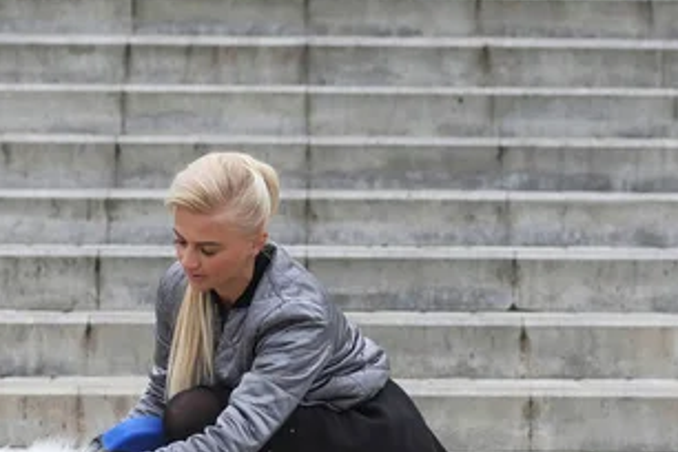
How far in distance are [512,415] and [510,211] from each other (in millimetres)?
1474

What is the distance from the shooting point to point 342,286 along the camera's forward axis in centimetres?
719

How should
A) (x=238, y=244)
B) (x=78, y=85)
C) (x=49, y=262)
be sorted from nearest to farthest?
(x=238, y=244), (x=49, y=262), (x=78, y=85)

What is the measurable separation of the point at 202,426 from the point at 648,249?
3077mm

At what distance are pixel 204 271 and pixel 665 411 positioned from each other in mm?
2165

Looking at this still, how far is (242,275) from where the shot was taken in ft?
16.6

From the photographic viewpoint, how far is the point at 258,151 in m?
8.03

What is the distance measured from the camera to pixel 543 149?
8.00 metres

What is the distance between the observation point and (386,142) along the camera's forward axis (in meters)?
8.01

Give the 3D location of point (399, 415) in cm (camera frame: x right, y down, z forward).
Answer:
(18, 56, 519)

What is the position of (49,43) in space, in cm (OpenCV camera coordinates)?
(-141, -89, 859)

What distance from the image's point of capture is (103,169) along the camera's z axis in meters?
7.95

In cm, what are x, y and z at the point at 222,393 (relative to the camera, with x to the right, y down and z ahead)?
(-34, 48, 508)

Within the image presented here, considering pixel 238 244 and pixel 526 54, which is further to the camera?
pixel 526 54

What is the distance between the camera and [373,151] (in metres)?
8.01

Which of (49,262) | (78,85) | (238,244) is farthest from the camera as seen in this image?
(78,85)

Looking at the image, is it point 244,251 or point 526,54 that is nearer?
point 244,251

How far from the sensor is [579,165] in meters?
8.00

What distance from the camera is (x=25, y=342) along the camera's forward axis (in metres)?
6.77

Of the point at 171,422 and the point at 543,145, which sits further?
the point at 543,145

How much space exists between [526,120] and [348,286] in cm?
161

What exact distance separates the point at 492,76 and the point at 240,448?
4.12 metres

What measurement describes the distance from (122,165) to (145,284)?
98 cm
